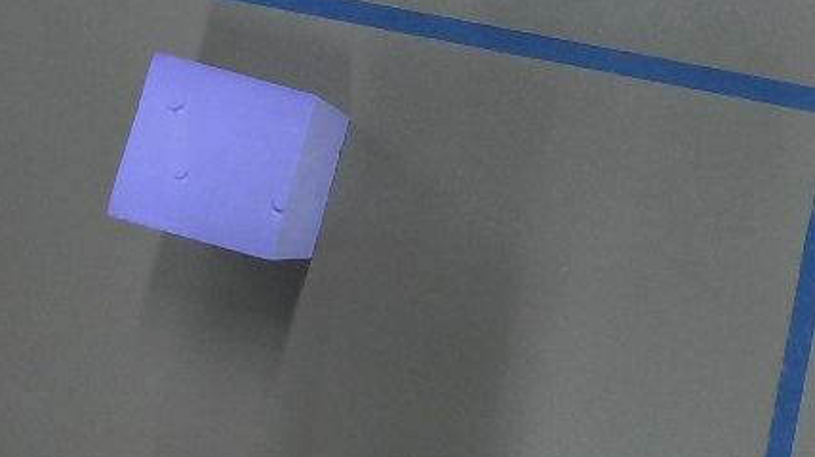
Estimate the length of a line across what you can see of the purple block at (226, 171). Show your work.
Real size ≈ 5.9 cm
Edges: (207, 241), (252, 79)
Apparent size = √((252 − 207)² + (241 − 79)²) = 168 px
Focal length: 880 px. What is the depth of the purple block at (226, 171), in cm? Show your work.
Distance = focal length × real size ÷ apparent size = 880 × 5.9 ÷ 168 = 30.9 cm
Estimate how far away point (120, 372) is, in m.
0.366
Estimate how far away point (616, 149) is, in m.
0.364
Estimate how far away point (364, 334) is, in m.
0.363
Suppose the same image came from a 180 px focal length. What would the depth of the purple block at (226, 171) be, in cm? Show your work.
Distance = focal length × real size ÷ apparent size = 180 × 5.9 ÷ 168 = 6.3 cm
